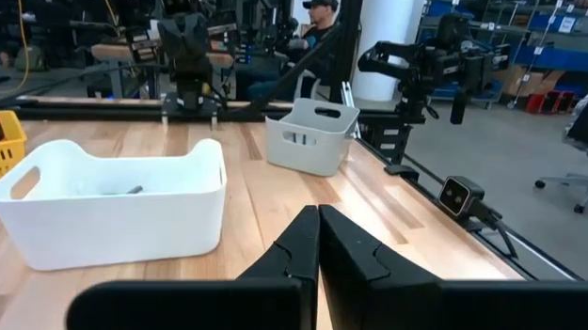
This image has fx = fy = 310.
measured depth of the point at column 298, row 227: 84 mm.
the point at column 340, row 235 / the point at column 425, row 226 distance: 380 mm.
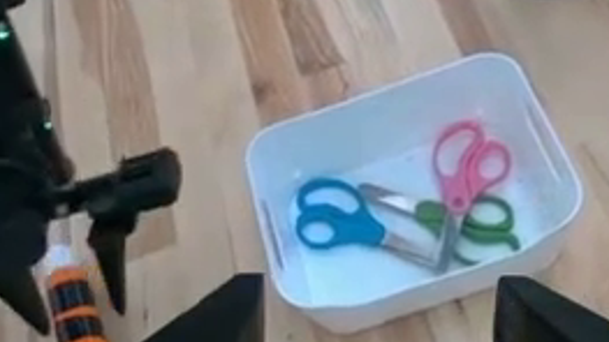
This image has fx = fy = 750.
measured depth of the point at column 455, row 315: 512 mm.
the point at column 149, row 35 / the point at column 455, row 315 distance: 397 mm.
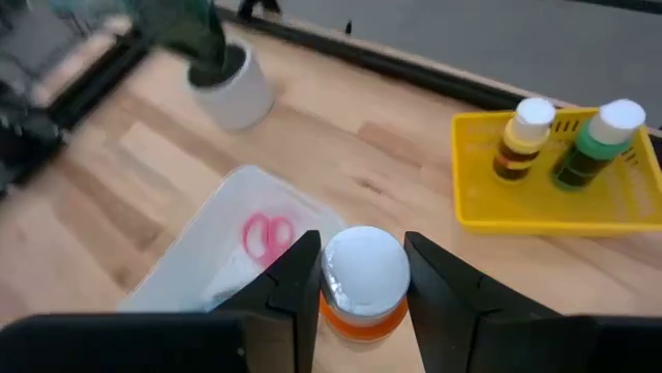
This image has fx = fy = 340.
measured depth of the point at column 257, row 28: 544 mm.
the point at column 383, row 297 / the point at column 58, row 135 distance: 636 mm.
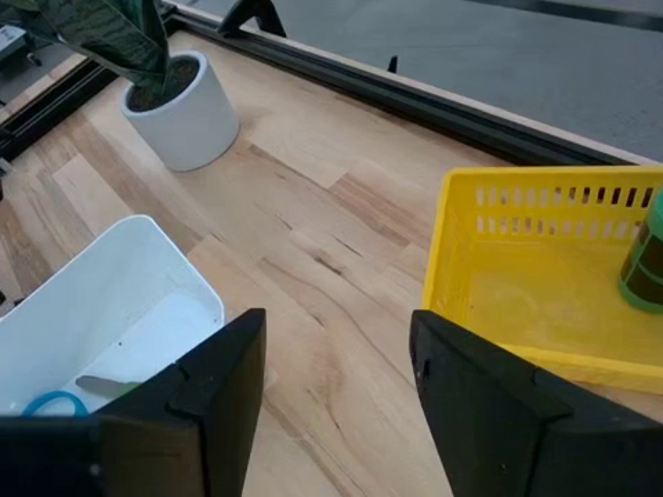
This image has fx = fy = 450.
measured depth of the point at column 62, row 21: 311 mm.
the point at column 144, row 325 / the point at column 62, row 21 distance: 234 mm.
